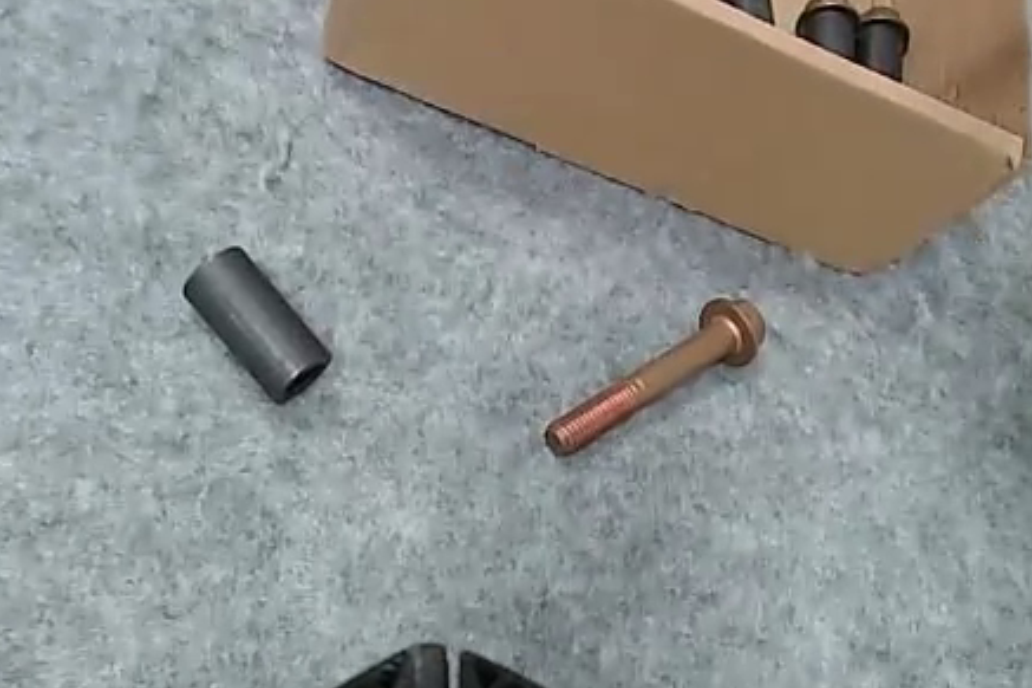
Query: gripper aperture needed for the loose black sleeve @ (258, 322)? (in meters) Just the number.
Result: 0.017
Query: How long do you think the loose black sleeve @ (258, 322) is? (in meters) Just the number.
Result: 0.037
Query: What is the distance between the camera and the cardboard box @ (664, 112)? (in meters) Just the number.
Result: 0.276
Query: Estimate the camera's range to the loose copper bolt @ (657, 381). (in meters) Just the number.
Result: 0.275
